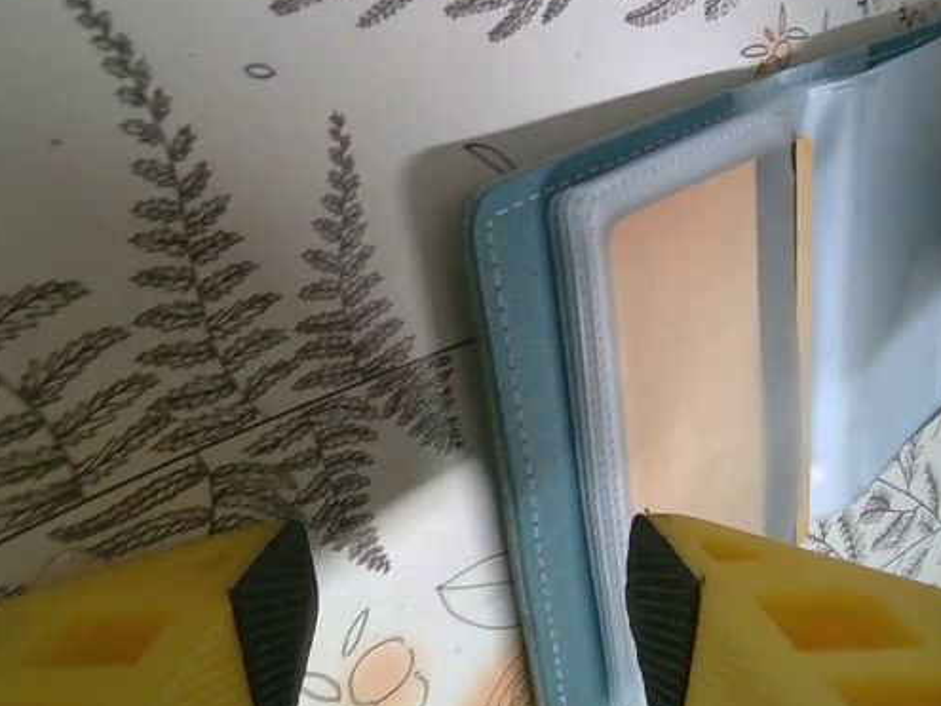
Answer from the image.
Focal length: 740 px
Q: What's the move from fingertips to the wallet, per gripper axis?
A) 42 millimeters left / 17 millimeters up / 36 millimeters forward
B) 42 millimeters right / 17 millimeters up / 36 millimeters forward
A: B) 42 millimeters right / 17 millimeters up / 36 millimeters forward
